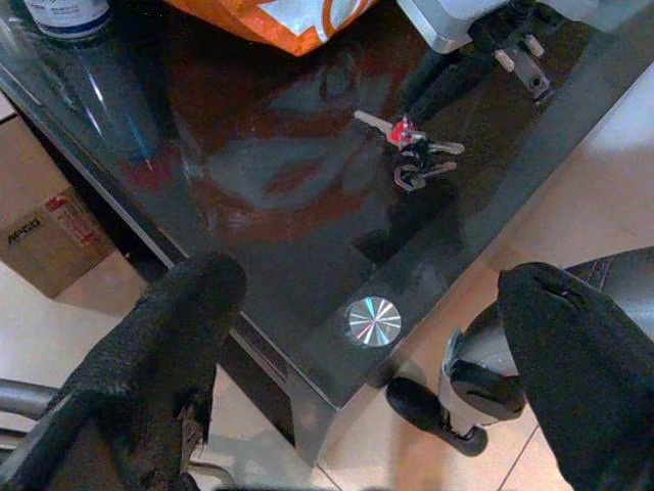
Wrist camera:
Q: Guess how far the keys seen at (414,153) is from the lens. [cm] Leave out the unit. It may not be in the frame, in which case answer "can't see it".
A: 30.0
